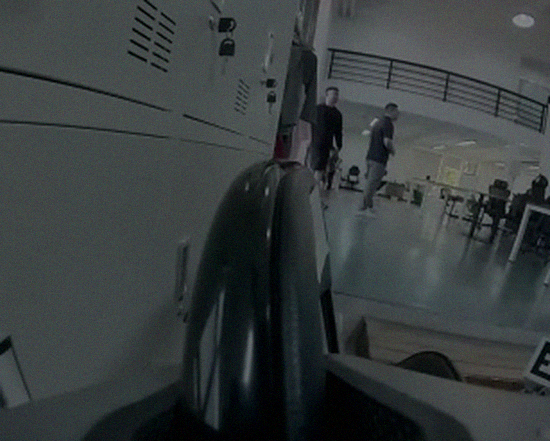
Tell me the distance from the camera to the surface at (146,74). 0.23 meters
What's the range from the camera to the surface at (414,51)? 5.87 meters
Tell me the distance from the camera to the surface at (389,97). 6.35 meters
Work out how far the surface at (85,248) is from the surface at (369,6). 8.26 meters
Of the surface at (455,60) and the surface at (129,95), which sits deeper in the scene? the surface at (455,60)
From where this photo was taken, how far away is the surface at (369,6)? 5.73 meters
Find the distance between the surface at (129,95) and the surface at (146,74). 0.03 meters
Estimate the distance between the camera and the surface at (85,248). 0.20 meters
